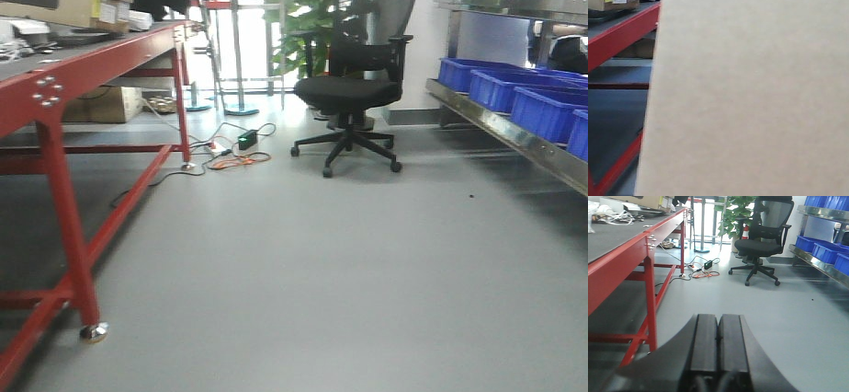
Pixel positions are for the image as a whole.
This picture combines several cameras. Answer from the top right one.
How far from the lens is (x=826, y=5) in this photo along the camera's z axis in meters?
0.08

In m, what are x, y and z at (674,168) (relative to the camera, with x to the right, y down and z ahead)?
(-0.009, 0.014, 0.078)

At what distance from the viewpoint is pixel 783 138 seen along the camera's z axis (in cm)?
7.8

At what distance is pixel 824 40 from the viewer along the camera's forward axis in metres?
0.08

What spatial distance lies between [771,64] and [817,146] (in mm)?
21

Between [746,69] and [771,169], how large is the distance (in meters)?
0.02

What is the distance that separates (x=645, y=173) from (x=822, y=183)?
36 mm

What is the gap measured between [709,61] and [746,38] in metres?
0.01

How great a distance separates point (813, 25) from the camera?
3.26 inches

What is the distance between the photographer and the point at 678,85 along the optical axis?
0.267 feet

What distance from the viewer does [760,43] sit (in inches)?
3.37

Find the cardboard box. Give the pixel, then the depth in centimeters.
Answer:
(758, 126), 7.9 centimeters

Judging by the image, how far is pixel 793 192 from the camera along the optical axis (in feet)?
0.25

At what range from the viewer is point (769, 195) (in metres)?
0.08

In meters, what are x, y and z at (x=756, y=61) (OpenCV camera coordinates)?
(0.008, -0.008, 0.085)
